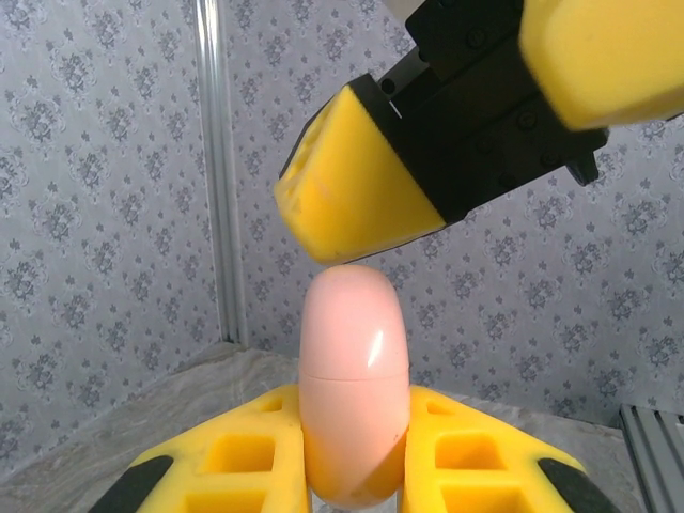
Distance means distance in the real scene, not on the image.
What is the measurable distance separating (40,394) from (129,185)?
326 millimetres

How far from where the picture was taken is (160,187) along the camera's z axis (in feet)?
2.37

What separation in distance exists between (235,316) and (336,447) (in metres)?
0.88

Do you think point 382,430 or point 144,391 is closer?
point 382,430

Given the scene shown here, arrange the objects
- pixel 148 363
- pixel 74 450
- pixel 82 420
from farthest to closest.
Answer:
pixel 148 363 → pixel 82 420 → pixel 74 450

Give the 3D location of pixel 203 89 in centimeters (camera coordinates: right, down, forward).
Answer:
(-25.6, -31.5, 78.4)

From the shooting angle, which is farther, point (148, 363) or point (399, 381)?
point (148, 363)

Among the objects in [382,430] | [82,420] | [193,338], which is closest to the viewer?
[382,430]

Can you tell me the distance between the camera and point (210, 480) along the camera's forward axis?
0.06 meters

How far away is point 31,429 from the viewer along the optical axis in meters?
0.56

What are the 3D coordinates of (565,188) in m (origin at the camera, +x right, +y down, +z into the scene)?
(0.335, -0.101, 0.617)

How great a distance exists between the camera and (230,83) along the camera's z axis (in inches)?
31.77

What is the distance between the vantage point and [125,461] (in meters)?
0.54

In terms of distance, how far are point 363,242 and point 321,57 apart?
678 millimetres

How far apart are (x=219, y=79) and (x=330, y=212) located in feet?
2.51

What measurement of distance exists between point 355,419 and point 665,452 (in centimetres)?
68.2

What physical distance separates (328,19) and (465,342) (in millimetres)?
603

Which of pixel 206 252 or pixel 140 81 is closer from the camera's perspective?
pixel 140 81

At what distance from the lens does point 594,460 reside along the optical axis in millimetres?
538

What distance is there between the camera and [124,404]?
25.99 inches

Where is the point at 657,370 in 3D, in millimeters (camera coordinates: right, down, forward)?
(476, 170, 621)

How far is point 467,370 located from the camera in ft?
2.46

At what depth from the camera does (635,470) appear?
523 mm
